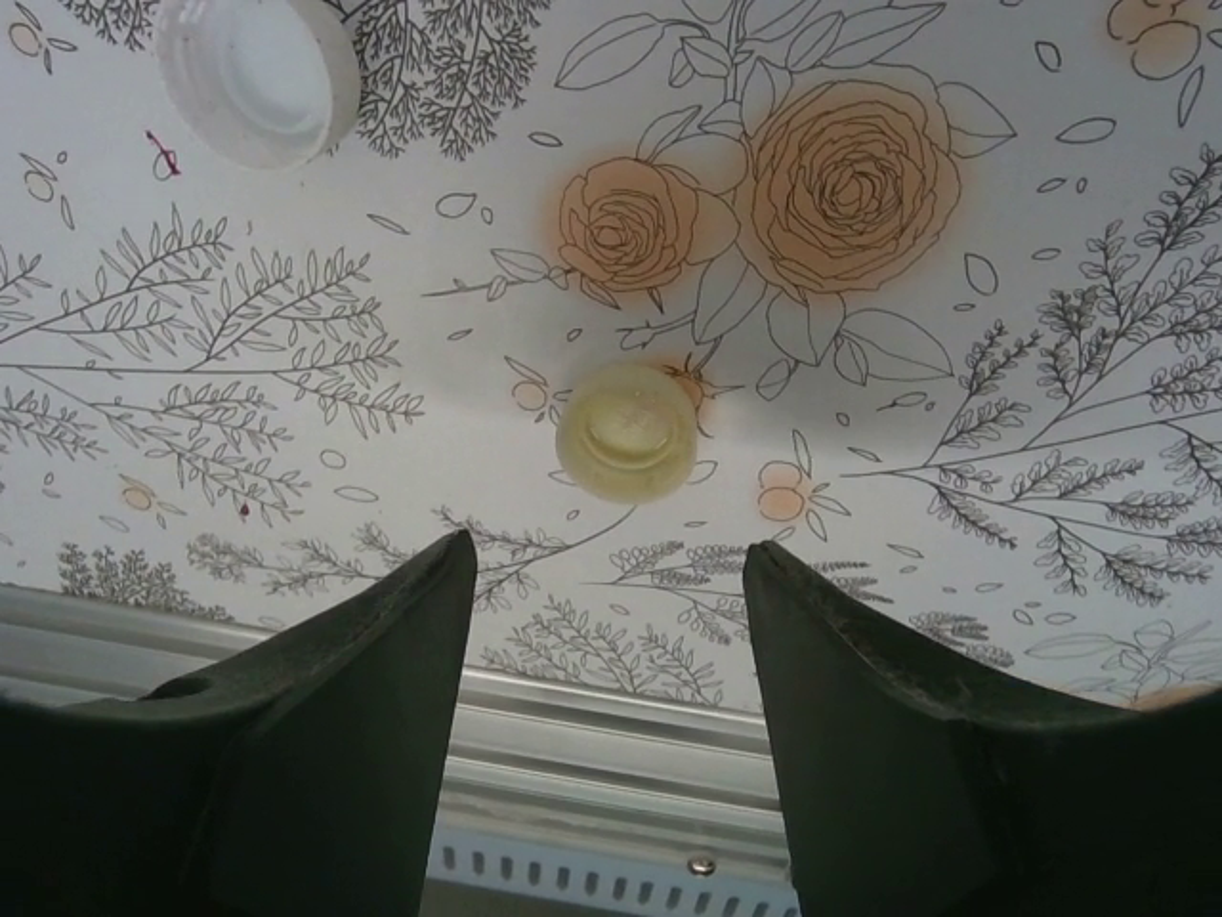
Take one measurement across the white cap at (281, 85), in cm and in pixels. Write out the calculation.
True size ~ 3.2 cm
Edge pixels: (167, 85), (356, 85)
Size in the image = 356 - 167 = 189 px
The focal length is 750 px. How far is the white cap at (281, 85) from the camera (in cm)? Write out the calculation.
Depth = focal length * true size / size in the image = 750 * 3.2 / 189 = 12.7 cm
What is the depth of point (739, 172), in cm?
13.7
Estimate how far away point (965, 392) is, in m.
0.156
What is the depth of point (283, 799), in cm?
6.5
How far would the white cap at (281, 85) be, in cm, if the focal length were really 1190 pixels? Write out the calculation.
Depth = focal length * true size / size in the image = 1190 * 3.2 / 189 = 20.1 cm
